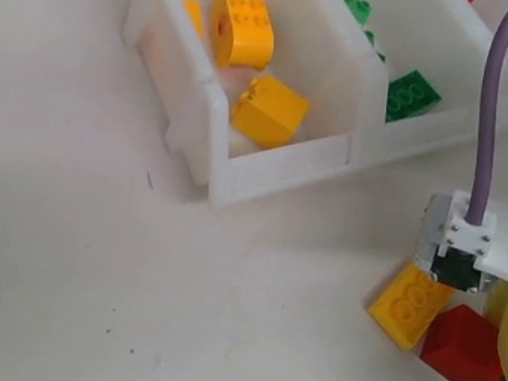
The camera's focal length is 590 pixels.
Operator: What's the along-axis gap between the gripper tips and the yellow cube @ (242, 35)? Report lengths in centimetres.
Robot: 32.6 centimetres forward.
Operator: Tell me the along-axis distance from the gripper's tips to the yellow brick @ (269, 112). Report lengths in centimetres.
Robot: About 28.2 centimetres along the axis.
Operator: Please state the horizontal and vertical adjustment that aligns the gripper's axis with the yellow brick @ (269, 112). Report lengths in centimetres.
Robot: Move 4.6 centimetres to the right and 10.3 centimetres down.
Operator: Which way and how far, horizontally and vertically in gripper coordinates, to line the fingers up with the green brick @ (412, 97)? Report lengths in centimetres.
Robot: To center the green brick @ (412, 97) on the tool axis, the gripper moves 16.5 centimetres to the right and 12.2 centimetres down.
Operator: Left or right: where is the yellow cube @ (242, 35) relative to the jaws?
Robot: Confirmed: right.
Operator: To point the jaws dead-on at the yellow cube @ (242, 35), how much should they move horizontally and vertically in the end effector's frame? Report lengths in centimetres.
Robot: To line the gripper up with the yellow cube @ (242, 35) in its own frame, it should move 3.0 centimetres to the right and 6.5 centimetres down.
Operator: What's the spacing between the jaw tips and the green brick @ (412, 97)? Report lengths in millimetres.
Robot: Distance is 402 millimetres.
